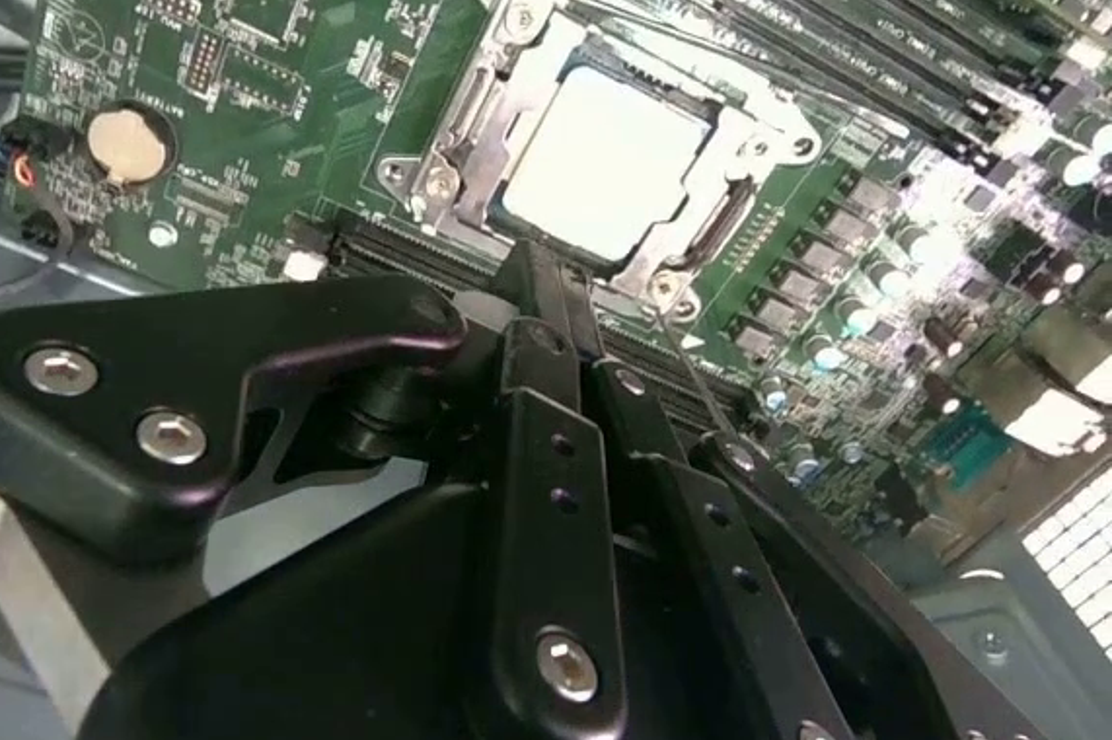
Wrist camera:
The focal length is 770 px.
### Please work out how wide the cpu at (602, 158) is. Report lengths in cm. No need to be exact. Tell me briefly.
roughly 4 cm

